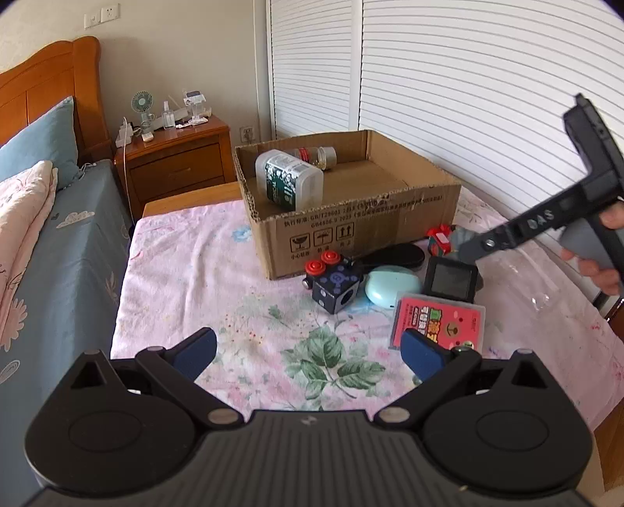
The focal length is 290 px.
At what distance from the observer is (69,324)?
359mm

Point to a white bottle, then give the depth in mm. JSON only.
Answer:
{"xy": [288, 179], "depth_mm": 331}

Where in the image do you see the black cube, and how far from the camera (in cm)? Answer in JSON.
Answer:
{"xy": [335, 284], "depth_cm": 26.5}

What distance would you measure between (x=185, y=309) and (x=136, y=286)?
84 millimetres

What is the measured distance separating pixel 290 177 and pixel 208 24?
135.6 centimetres

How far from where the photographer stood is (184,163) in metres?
1.040

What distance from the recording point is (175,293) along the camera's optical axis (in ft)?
0.969

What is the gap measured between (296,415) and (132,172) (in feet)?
3.838

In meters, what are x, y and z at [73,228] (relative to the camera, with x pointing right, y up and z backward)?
(-0.617, 0.087, -0.577)

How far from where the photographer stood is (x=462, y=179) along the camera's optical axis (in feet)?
1.918

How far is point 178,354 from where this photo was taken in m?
0.099

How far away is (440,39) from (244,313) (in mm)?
677

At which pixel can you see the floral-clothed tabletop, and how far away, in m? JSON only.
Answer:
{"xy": [218, 273], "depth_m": 0.320}

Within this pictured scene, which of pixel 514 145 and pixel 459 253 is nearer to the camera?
pixel 459 253

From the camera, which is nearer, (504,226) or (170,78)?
(504,226)

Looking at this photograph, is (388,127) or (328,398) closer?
(328,398)

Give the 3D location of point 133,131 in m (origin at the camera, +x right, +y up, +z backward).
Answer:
(-0.749, 0.561, -0.996)

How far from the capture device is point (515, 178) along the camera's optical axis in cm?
45.7

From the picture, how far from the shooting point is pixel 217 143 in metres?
1.060

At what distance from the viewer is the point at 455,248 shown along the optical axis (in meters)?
0.275
